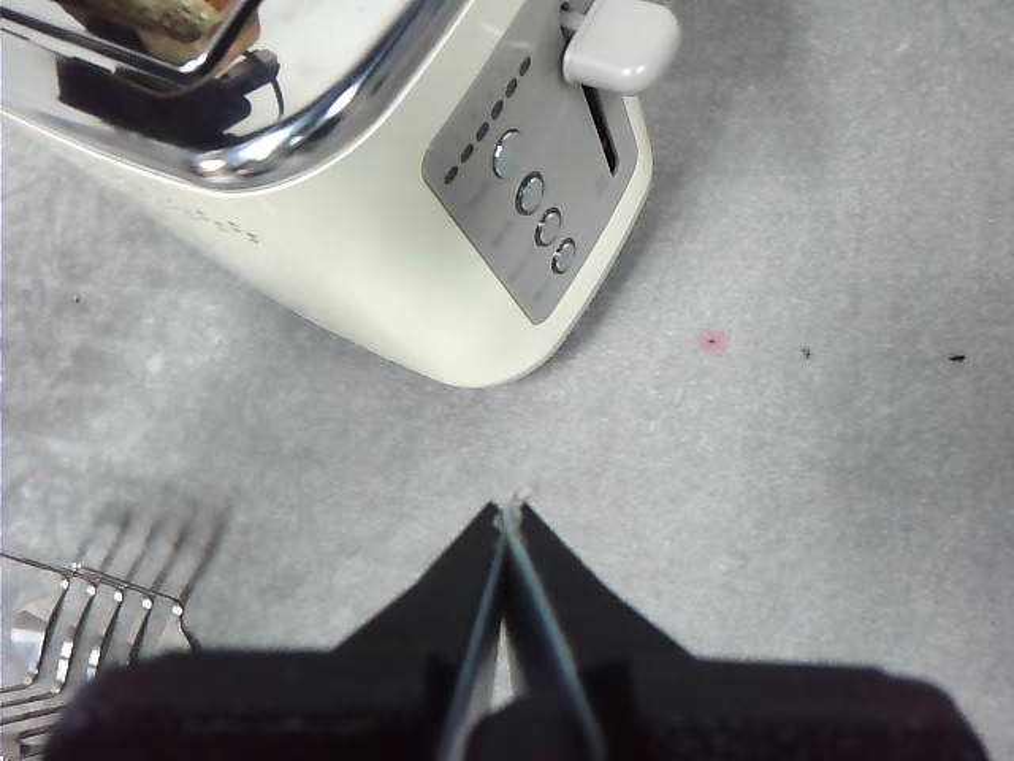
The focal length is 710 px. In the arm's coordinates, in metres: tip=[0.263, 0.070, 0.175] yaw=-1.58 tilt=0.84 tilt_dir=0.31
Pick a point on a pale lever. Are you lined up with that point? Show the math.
Pale lever: at (621, 40)
Spot straight below the gripper: (652, 609)
Offset right in the picture ≈ 0.022 m, after correcting for the viewing angle (in raw pixels, the point is left of the landing spot)
Offset up in the picture ≈ 0.135 m
Picture right, in the arm's axes = (cos(yaw), sin(yaw)) = (cos(-1.58), sin(-1.58)) = (-0.009, -1.000)
Picture up, in the arm's axes = (-sin(yaw), cos(yaw)) = (1.000, -0.009)
Move = offset right × picture right + offset up × picture up = 0.022 × (-0.009, -1.000) + 0.135 × (1.000, -0.009) = (0.135, -0.023) m
Goal = tip + move = (0.263, 0.070) + (0.135, -0.023) = (0.398, 0.047) m
Distance to move = √(0.135² + (-0.023)²) = 0.137 m
Lined up (within 0.02 m)? 0.137 ≥ 0.02, so no
